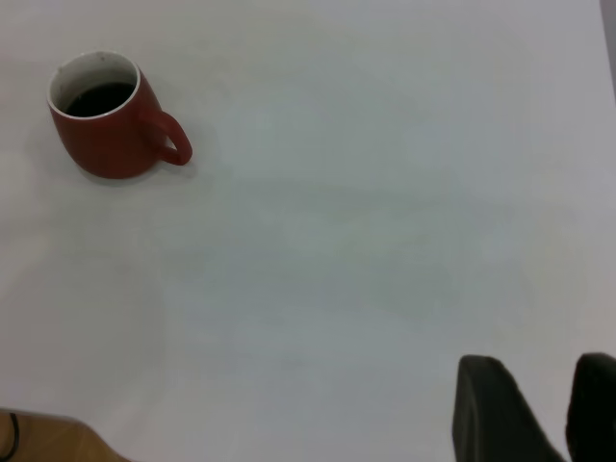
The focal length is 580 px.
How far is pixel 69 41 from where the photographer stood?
0.659 metres

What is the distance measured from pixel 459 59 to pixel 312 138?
19.9cm

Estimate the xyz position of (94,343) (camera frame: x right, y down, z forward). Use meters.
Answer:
(-0.173, 0.090, 0.492)

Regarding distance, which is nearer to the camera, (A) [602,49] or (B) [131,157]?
(B) [131,157]

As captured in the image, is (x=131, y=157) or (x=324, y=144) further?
(x=324, y=144)

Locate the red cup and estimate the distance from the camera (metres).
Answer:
(111, 144), 0.520 metres

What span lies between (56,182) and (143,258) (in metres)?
0.124

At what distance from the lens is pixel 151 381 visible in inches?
18.78

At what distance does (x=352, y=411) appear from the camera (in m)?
0.468

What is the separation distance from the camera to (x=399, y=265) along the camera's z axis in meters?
0.532

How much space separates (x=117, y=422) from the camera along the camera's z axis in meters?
0.461

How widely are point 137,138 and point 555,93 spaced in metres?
0.438

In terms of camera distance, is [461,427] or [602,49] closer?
[461,427]

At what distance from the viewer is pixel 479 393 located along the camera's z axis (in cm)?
10.5

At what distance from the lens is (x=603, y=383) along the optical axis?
11.5cm

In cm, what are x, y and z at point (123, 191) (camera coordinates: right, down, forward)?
(-17.2, -4.3, 56.5)

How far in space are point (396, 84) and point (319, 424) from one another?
0.370 meters

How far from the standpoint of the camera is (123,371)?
0.481 m
